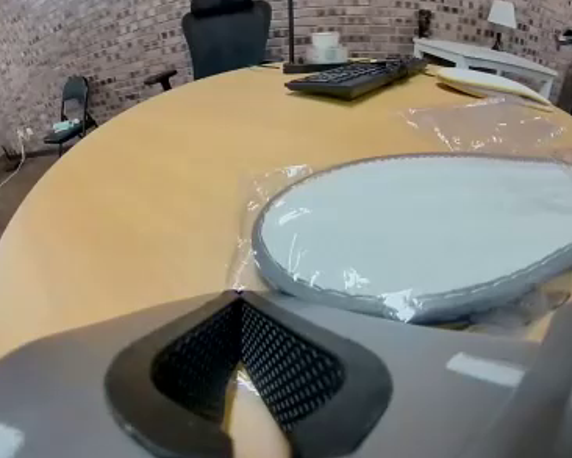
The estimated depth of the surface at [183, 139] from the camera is 26cm.
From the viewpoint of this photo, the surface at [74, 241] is 14cm away.
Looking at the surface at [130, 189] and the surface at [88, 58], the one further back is the surface at [88, 58].
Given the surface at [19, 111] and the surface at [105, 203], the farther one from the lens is the surface at [19, 111].
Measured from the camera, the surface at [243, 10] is 90cm away.
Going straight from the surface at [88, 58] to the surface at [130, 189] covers 225cm.
